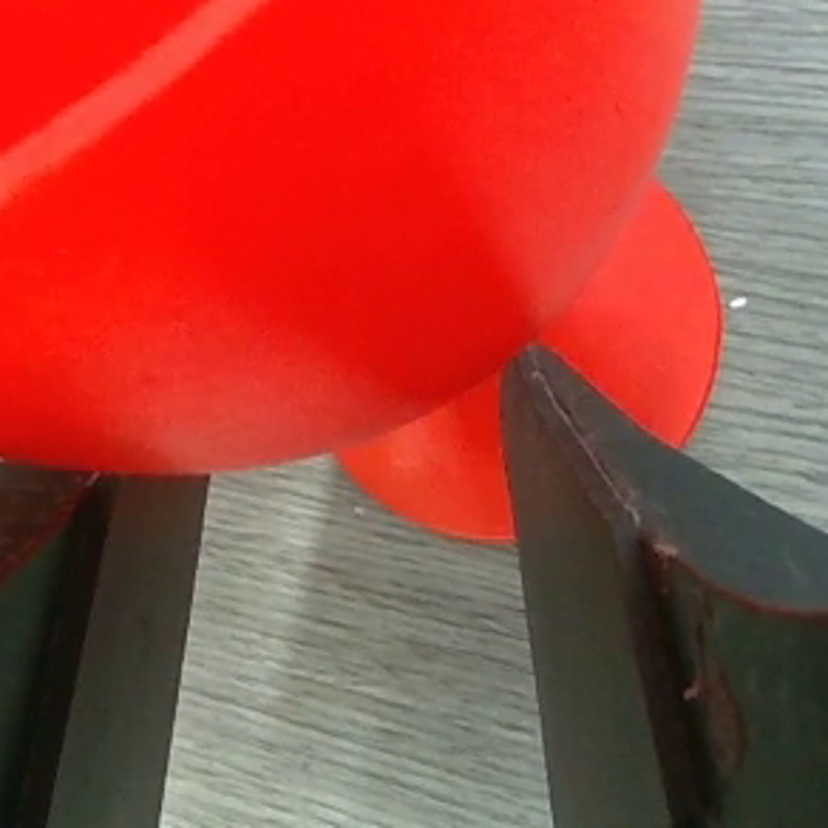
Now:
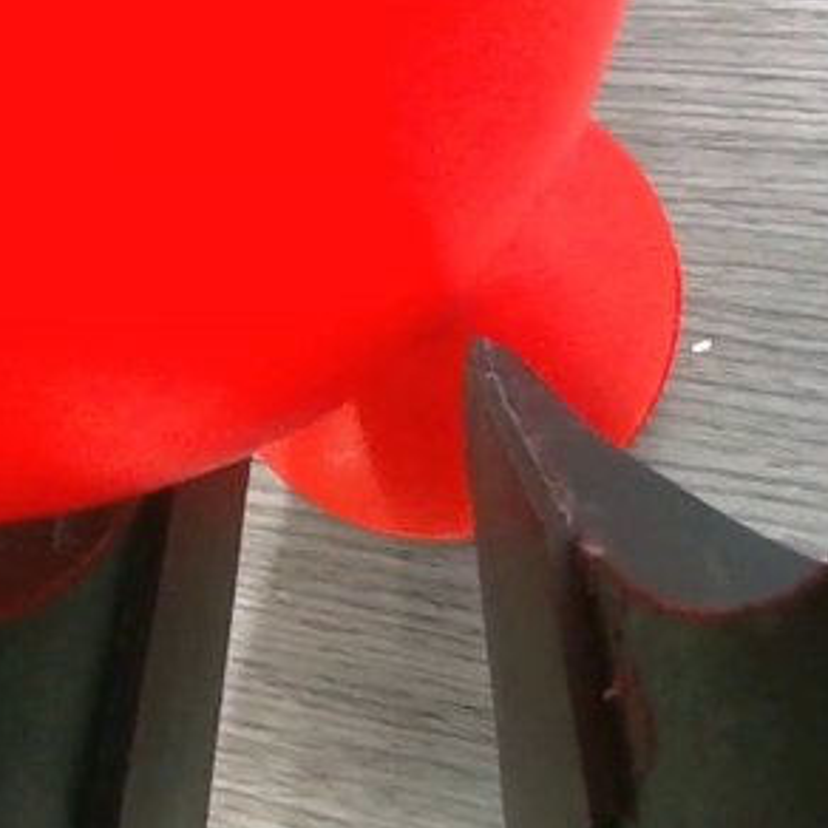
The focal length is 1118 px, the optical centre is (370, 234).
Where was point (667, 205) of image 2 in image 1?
[710, 180]
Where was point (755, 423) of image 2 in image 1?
[783, 370]
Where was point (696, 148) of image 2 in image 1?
[738, 131]
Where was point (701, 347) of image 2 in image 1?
[738, 303]
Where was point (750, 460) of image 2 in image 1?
[777, 402]
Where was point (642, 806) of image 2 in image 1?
on the gripper
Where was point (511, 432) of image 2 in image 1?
on the gripper
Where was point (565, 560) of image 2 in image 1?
on the gripper
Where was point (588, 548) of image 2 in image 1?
on the gripper
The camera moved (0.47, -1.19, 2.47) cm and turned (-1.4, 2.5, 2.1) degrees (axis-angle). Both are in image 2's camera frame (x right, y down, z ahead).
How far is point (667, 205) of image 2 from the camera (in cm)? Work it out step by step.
Match in image 1: (710, 180)
Lens distortion: small
With the camera's turn undone = (710, 180) rotated by (1.4, -2.5, -2.1) degrees = (655, 142)
Parallax in y = 142 - 205 = -63 px
Pixels from centre = 142 - 234 = -92 px
Depth = (focal length * move down - pixels from centre * move ahead) / parallax = (1118 * (-1.19) - (-92) * 2.47) / (-63) = (-1330.42 - (-227.24)) / (-63) = -1103.18 / (-63) = 17.5 cm
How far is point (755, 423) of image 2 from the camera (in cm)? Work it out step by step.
Match in image 1: (783, 370)
Lens distortion: small
With the camera's turn undone = (783, 370) rotated by (1.4, -2.5, -2.1) degrees = (732, 326)
Parallax in y = 326 - 423 = -97 px
Pixels from centre = 326 - 234 = 92 px
Depth = (focal length * move down - pixels from centre * move ahead) / parallax = (1118 * (-1.19) - 92 * 2.47) / (-97) = (-1330.42 - 227.24) / (-97) = -1557.66 / (-97) = 16.1 cm
